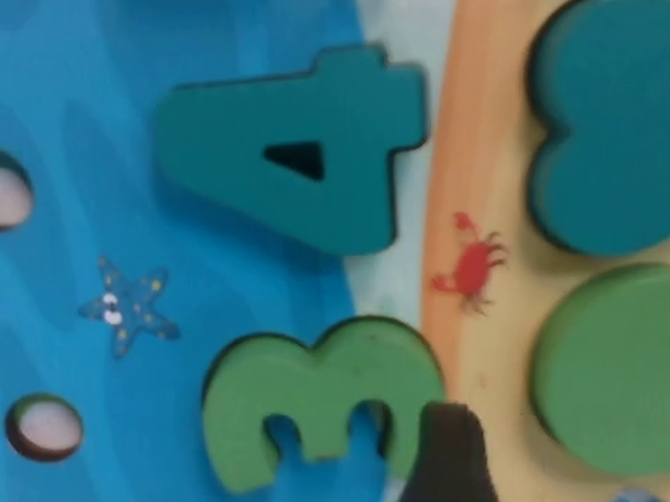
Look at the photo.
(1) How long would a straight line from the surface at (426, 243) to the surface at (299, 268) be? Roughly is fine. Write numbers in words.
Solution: twenty-one millimetres
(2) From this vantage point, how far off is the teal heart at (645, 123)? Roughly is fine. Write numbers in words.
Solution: one hundred twenty-five millimetres
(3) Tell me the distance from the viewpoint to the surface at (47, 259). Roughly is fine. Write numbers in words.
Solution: one hundred thirty-nine millimetres
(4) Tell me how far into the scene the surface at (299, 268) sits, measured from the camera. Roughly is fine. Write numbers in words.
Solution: one hundred thirty-eight millimetres
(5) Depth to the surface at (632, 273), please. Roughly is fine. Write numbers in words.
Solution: one hundred thirty-five millimetres
